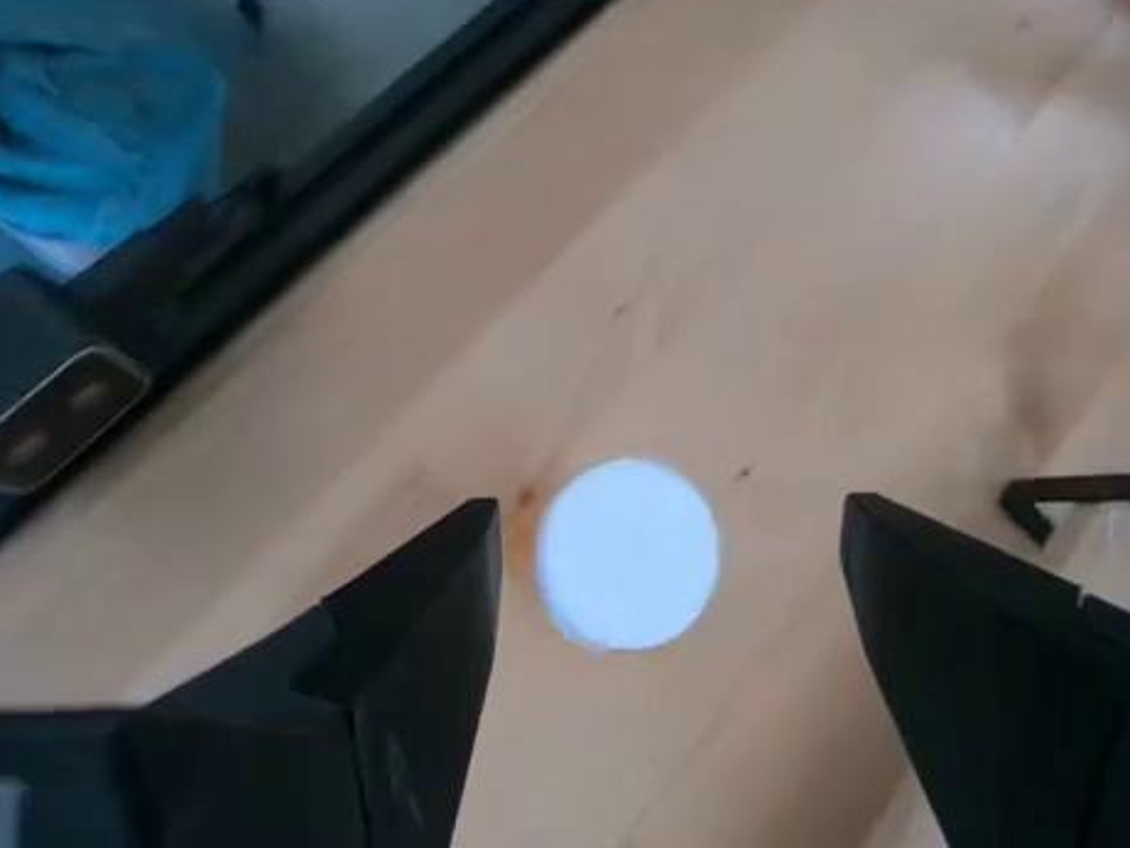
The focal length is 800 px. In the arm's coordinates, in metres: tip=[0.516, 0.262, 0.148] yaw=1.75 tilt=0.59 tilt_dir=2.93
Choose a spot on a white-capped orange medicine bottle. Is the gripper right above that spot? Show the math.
White-capped orange medicine bottle: pixel (633, 555)
Spot straight below the gripper: (559, 547)
Error right in the image ≈ 0.018 m
Error up in the image ≈ -0.001 m
Image right, in the arm's axes = (cos(yaw), sin(yaw)) = (cos(1.75), sin(1.75)) = (-0.178, 0.984)
Image up, in the arm's axes = (-sin(yaw), cos(yaw)) = (-0.984, -0.178)
Move = error right * image right + error up * image up = 0.018 * (-0.178, 0.984) + (-0.001) * (-0.984, -0.178) = (-0.002, 0.018) m
New position = tip + move = (0.516, 0.262) + (-0.002, 0.018) = (0.514, 0.280) m
Distance to move = sqrt((-0.002)^2 + 0.018^2) = 0.018 m
Lined up (within 0.02 m)? 0.018 < 0.02, so yes
